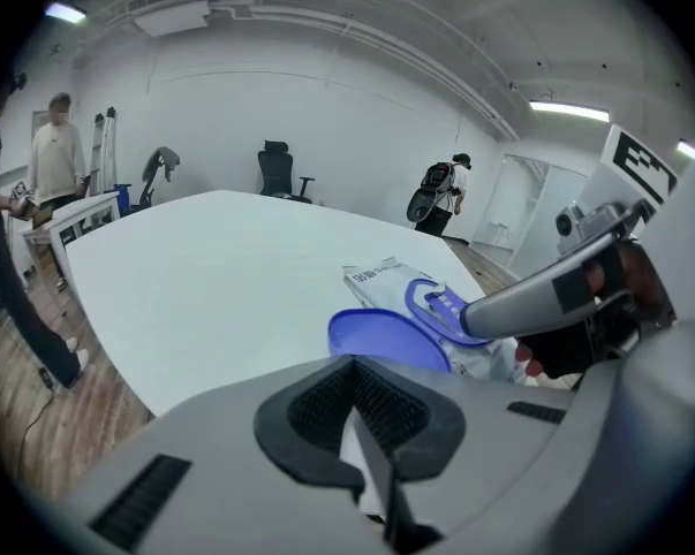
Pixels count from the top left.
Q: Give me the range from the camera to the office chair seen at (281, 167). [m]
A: It's about 1.936 m away.
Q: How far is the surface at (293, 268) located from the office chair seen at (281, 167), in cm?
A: Around 234.8 cm, point to point.
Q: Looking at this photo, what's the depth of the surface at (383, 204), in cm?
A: The surface at (383, 204) sits about 281.1 cm away.
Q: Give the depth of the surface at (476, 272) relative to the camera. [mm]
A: It's about 2434 mm away.
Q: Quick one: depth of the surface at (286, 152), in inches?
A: Maybe 75.9 in.
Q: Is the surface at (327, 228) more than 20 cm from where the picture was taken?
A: Yes.
